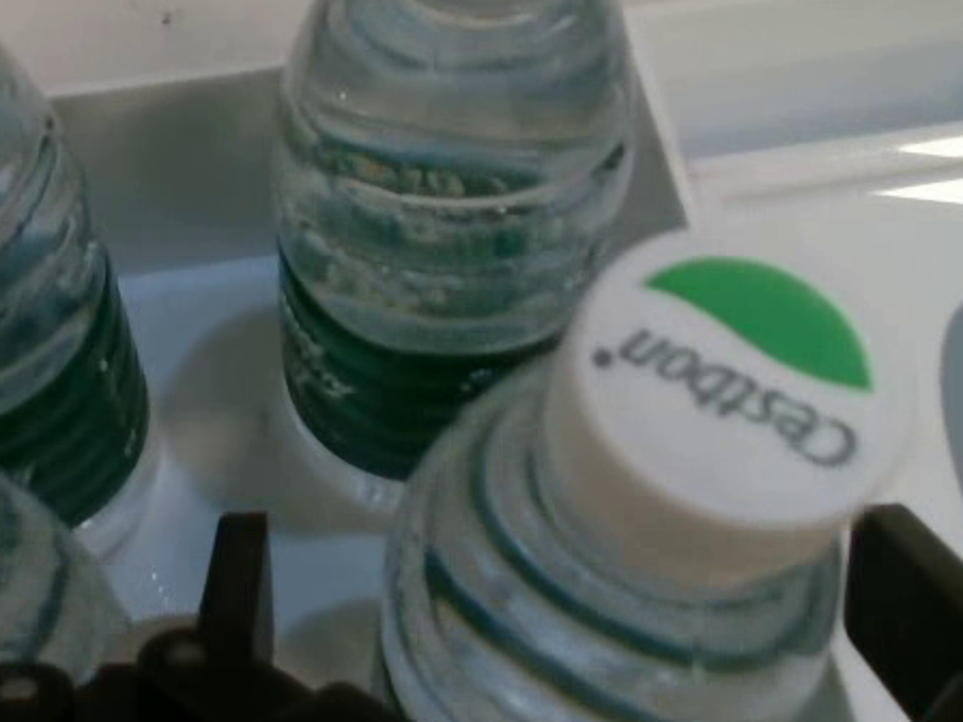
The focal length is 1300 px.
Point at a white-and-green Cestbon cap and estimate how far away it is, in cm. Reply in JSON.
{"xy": [727, 420], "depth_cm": 11.9}
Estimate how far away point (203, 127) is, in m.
0.295
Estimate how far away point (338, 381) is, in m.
0.249
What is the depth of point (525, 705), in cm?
15.9
